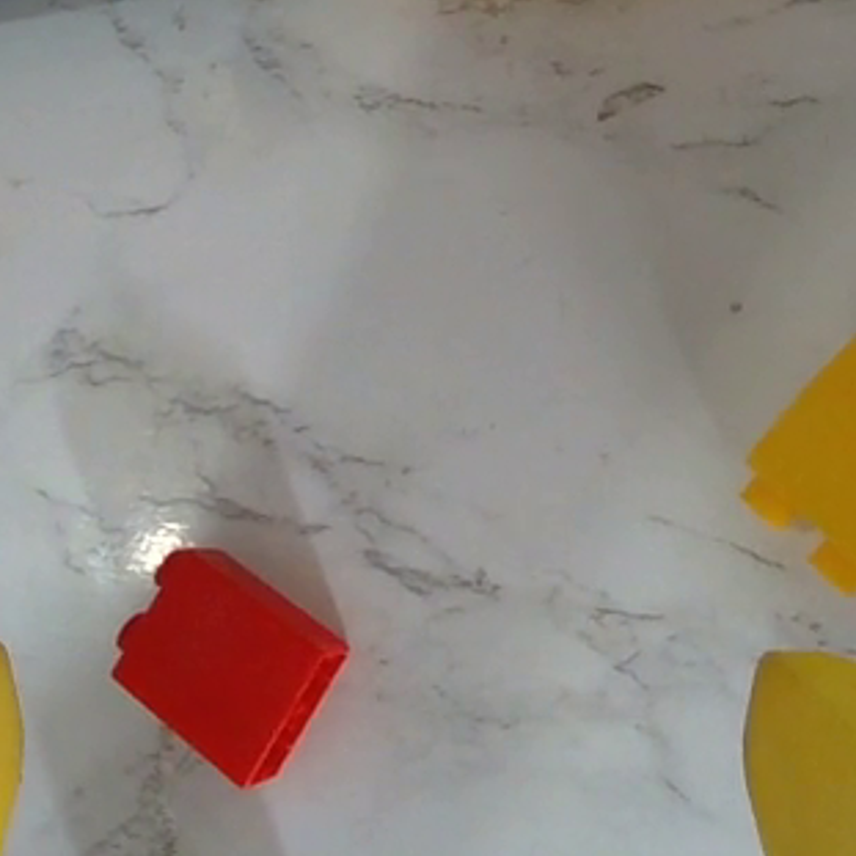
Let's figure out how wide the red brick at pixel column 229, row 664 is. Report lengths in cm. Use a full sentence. For the red brick at pixel column 229, row 664, the width is 4.1 cm.
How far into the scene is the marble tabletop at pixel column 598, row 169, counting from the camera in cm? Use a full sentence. The camera sees the marble tabletop at pixel column 598, row 169 at a depth of 23.0 cm.
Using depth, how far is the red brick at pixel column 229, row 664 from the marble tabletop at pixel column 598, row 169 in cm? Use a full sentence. Measured point to point, the red brick at pixel column 229, row 664 and the marble tabletop at pixel column 598, row 169 are 12.7 cm apart.
